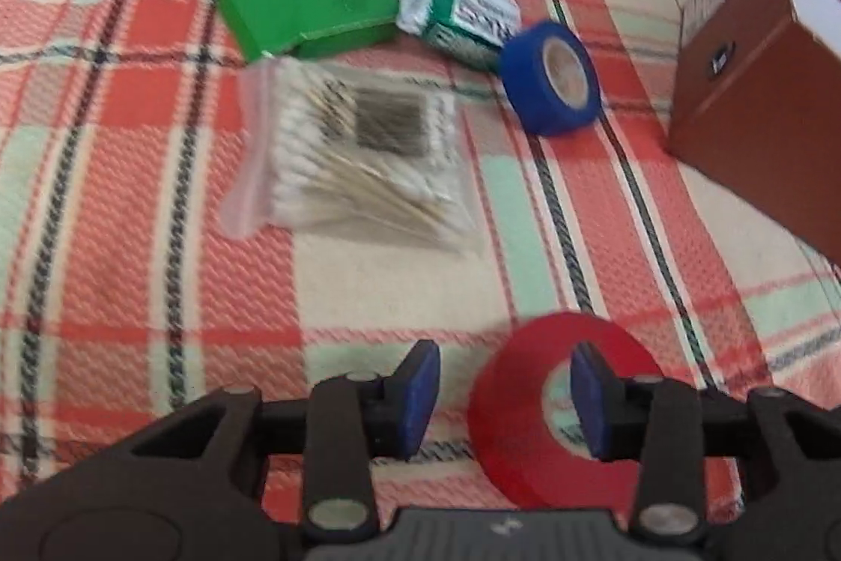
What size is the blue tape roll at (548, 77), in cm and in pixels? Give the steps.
Physical size ≈ 4.8 cm
Opposite edges: (529, 29), (570, 130)
Size in pixels = √((570 − 529)² + (130 − 29)²) = 109 px
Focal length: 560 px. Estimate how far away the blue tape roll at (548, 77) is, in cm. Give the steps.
Distance = focal length × physical size ÷ size in pixels = 560 × 4.8 ÷ 109 = 24.7 cm
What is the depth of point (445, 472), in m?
0.15
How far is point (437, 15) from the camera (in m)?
0.23
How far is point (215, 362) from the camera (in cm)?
14.1
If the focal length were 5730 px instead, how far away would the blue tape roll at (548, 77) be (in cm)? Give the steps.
Distance = focal length × physical size ÷ size in pixels = 5730 × 4.8 ÷ 109 = 252.3 cm
